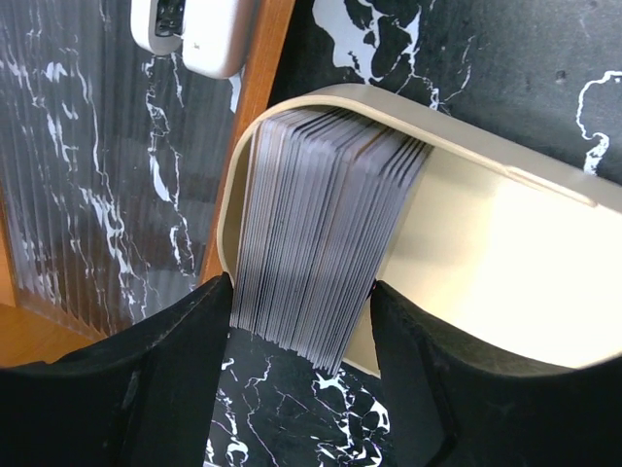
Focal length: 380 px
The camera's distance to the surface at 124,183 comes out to 22 centimeters.
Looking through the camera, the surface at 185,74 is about 18 centimeters away.
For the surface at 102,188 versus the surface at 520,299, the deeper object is the surface at 102,188.
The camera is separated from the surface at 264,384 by 27 centimeters.
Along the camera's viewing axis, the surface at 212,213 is 21 centimeters out.
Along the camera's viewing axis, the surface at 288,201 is 12 centimeters out.
